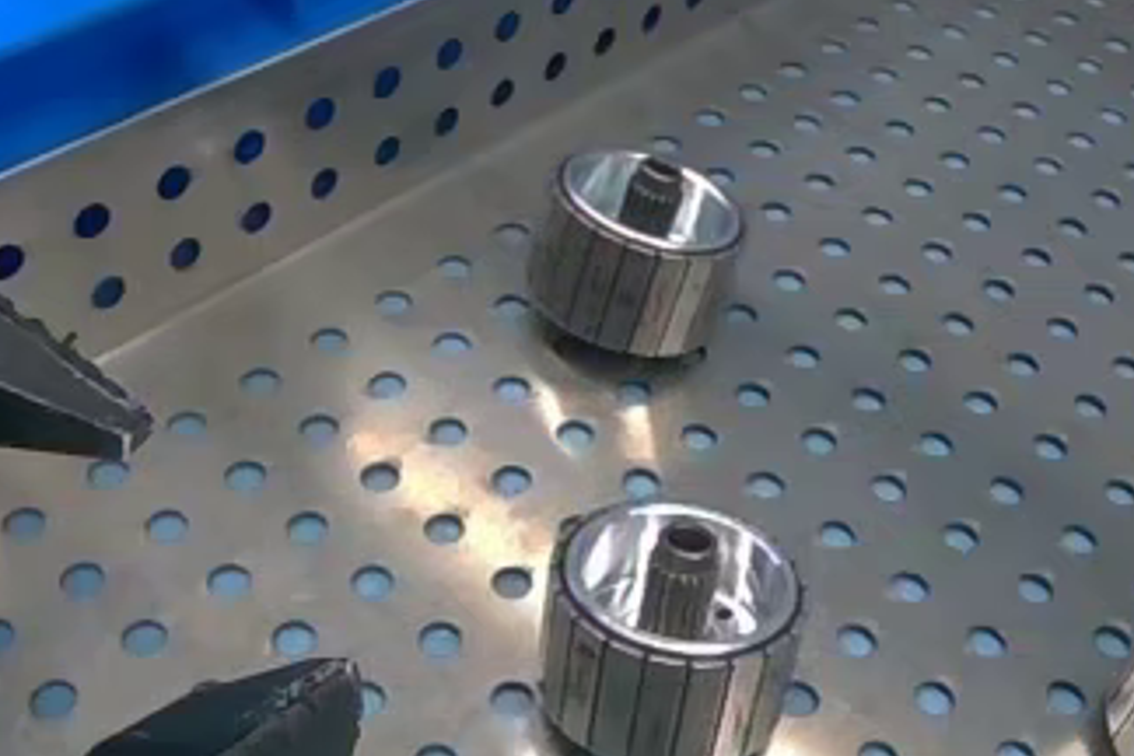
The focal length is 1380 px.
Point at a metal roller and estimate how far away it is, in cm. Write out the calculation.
Position in the image: (670, 617)
Edges: (548, 625), (795, 653)
Size in the image = sqrt((795 - 548)^2 + (653 - 625)^2) = 249 px
Physical size ≈ 3.5 cm
Distance from the camera = focal length * physical size / size in the image = 1380 * 3.5 / 249 = 19.4 cm
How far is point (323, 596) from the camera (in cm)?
22.0
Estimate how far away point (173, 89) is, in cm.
23.2
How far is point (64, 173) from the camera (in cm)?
21.6
